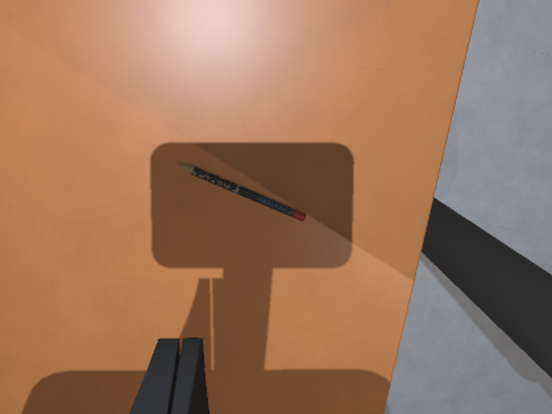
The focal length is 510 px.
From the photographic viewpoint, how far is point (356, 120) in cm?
41.6

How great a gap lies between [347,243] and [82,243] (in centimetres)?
22.7

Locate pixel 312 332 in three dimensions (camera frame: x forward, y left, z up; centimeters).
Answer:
(46.7, -3.2, -11.4)

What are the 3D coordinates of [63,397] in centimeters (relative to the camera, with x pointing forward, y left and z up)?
(46.0, 19.8, -17.8)

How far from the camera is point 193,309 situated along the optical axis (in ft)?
1.470

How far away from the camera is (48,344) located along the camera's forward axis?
0.443m

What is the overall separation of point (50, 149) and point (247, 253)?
7.26 inches

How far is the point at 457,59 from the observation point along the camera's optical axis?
0.411 meters

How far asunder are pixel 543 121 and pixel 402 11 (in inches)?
35.99

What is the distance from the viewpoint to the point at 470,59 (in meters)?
1.114

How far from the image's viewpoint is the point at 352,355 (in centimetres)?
47.8

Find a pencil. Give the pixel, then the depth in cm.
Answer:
[244, 191], 41.5 cm

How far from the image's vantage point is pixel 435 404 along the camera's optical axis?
53.46 inches

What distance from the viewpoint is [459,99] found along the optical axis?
1.135 metres

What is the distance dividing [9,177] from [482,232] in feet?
2.131
